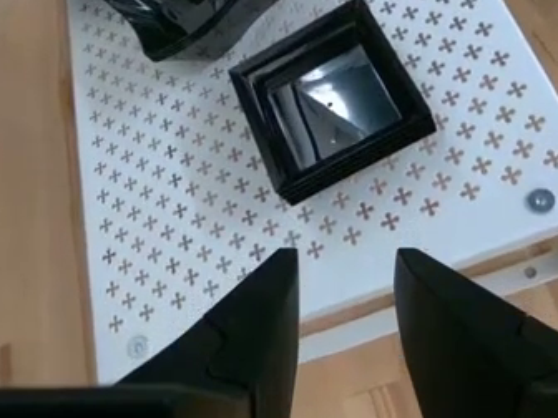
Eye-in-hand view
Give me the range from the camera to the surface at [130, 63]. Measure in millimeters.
The depth is 290 millimeters.
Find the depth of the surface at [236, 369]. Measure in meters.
Looks like 0.062 meters.
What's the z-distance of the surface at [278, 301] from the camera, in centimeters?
It's 8.0 centimeters away.
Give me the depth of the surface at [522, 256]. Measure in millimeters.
Its depth is about 311 millimeters.
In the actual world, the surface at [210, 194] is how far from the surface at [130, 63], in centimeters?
About 9.8 centimeters, straight-line.
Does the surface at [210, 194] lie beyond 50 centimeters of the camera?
no
